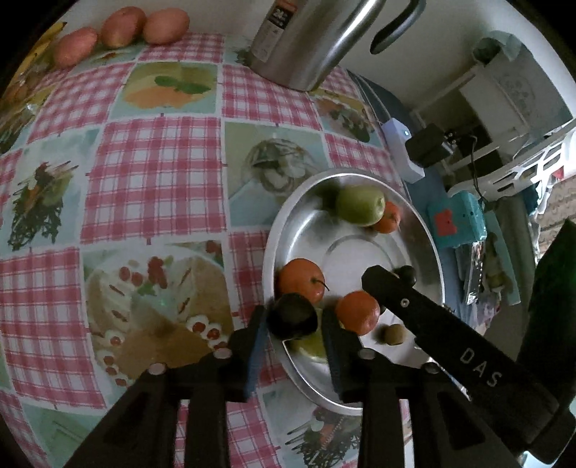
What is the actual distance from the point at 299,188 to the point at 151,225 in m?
0.117

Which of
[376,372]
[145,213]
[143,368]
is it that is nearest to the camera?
[376,372]

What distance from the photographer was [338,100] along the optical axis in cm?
28.8

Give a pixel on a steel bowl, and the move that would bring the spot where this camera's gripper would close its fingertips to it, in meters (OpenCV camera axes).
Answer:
(273,230), offset (-0.012, -0.050, 0.018)

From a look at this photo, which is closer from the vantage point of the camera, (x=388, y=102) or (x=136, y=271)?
(x=136, y=271)

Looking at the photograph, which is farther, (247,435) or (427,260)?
(427,260)

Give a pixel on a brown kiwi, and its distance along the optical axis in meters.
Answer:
(394, 334), 0.200 meters

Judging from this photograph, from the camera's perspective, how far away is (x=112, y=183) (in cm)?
12.9

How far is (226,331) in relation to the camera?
0.492 feet

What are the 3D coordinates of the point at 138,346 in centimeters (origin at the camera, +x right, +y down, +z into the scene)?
(-10.7, 6.5, 11.8)

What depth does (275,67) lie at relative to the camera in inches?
8.49

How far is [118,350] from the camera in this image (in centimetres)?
10.9

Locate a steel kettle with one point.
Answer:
(306,39)

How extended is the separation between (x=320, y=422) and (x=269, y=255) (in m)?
0.159

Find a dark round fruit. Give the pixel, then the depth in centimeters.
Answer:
(291,313), 12.1 centimeters

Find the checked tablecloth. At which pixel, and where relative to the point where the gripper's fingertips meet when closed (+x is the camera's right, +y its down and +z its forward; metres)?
[155,172], offset (-0.112, -0.101, 0.018)

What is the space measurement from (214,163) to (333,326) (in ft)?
0.527

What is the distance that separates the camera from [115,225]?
0.127m

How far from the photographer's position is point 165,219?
14.7 cm

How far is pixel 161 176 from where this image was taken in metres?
0.150

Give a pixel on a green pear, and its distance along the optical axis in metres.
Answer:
[360, 205], 0.188 metres

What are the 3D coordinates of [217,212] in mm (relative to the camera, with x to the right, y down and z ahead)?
(-59, -33, 167)
